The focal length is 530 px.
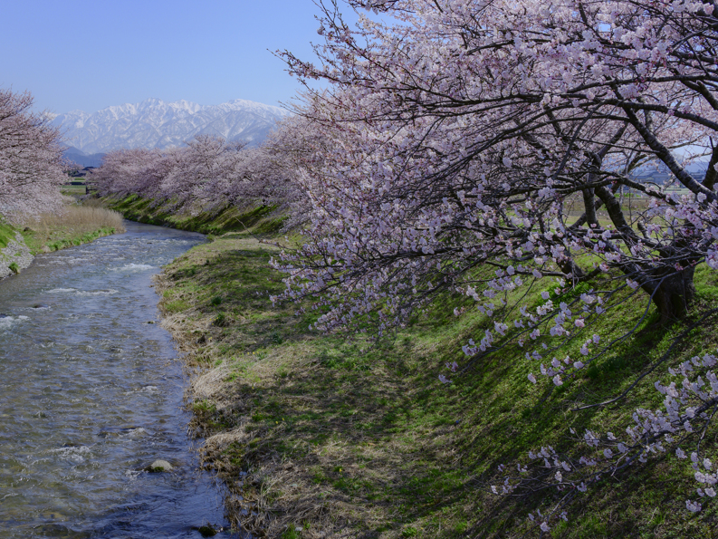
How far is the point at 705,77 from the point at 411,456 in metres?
7.60

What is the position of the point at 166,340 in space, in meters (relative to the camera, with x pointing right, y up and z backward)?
(-7.16, -2.62, -19.36)

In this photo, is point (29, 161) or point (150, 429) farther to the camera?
point (29, 161)

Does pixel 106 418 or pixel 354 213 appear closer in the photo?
pixel 354 213

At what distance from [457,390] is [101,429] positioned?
828 cm

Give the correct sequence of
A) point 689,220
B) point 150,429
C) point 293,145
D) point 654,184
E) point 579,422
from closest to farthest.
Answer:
1. point 689,220
2. point 654,184
3. point 579,422
4. point 150,429
5. point 293,145

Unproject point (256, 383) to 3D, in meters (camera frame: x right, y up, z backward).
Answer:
(-2.76, -3.07, -14.21)

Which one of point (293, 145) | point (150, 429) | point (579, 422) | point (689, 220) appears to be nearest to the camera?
point (689, 220)

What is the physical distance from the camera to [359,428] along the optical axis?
1144cm

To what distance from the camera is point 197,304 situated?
2307cm

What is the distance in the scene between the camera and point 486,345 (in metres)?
6.70

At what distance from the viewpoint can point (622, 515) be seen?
6.75 m

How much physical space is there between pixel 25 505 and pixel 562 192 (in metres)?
10.2

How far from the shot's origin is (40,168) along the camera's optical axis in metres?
38.3

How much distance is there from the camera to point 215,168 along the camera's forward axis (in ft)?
194

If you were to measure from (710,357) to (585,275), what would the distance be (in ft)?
20.7

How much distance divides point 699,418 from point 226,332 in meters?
15.3

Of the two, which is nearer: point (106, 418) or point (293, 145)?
point (106, 418)

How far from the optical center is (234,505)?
9574mm

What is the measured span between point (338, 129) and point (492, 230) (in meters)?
7.50

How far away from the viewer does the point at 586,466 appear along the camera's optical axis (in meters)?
7.68

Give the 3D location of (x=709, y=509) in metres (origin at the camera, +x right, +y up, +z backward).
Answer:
(3.87, -2.66, -6.20)

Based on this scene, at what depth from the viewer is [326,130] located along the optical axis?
64.0 feet
